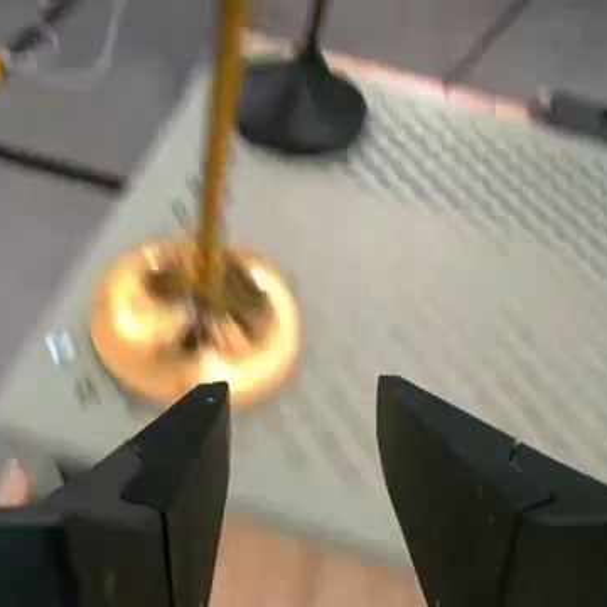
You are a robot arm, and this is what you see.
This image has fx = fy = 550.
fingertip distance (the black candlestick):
163 mm.
